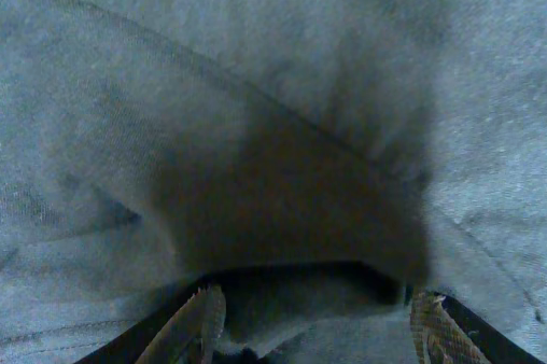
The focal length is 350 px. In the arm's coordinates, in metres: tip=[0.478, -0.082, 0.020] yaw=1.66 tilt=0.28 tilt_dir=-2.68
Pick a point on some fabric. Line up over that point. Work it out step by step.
Fabric: at (328, 116)
Going straight down, the gripper lands at: (319, 273)
Error right in the image ~ 0.002 m
Error up in the image ~ 0.047 m
Image right, in the arm's axes = (cos(yaw), sin(yaw)) = (cos(1.66), sin(1.66)) = (-0.089, 0.996)
Image up, in the arm's axes = (-sin(yaw), cos(yaw)) = (-0.996, -0.089)
Move = error right * image right + error up * image up = 0.002 * (-0.089, 0.996) + 0.047 * (-0.996, -0.089) = (-0.047, -0.002) m
New position = tip + move = (0.478, -0.082) + (-0.047, -0.002) = (0.431, -0.084) m
Distance to move = sqrt((-0.047)**2 + (-0.002)**2) = 0.047 m
Lined up to begin with (within 0.02 m)? 0.047 >= 0.02, so no
